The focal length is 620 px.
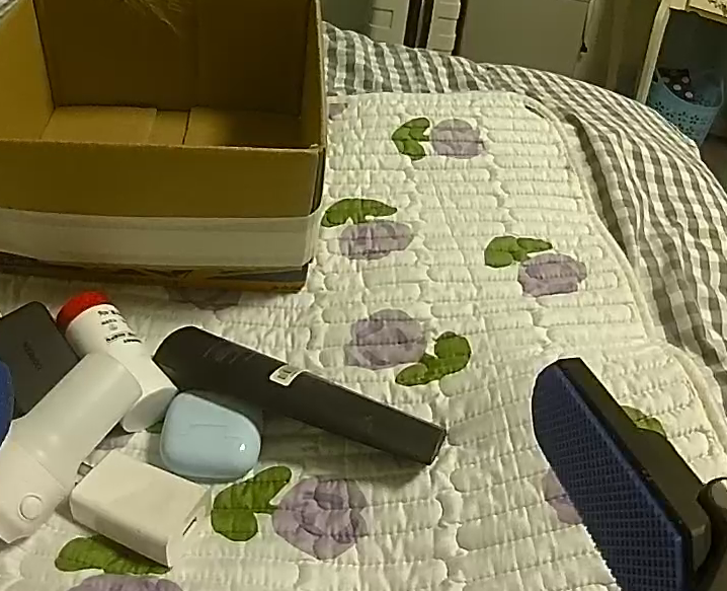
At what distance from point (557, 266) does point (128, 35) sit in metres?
0.340

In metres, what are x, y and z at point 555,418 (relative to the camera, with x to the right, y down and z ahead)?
(0.035, 0.023, 0.108)

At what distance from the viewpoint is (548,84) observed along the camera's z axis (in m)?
0.603

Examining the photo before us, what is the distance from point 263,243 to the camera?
0.332 m

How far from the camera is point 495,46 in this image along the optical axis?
5.909ft

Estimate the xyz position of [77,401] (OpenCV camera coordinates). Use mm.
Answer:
(-126, 52, 259)

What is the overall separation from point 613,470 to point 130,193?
266 millimetres

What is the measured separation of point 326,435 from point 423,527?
6.8 centimetres

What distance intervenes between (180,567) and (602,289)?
0.280 m

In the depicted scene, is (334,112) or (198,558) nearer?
(198,558)

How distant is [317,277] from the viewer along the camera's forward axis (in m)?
0.384

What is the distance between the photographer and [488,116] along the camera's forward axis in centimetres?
49.0

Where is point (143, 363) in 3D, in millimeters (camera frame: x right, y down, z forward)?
(-108, 36, 299)

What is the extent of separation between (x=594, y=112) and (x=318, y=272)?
1.088 feet

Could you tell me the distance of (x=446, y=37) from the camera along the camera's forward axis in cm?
177.2

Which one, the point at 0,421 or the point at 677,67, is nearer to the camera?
the point at 0,421

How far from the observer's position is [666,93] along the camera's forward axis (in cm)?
180.0

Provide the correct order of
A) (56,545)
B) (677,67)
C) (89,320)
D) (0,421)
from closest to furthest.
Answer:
(0,421), (56,545), (89,320), (677,67)

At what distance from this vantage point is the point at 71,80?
0.423 m

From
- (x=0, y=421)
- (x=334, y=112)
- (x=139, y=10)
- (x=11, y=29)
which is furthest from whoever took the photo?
(x=334, y=112)

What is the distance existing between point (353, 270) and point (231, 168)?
124 mm

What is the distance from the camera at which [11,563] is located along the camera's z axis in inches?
8.77

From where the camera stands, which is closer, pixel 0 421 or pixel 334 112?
pixel 0 421
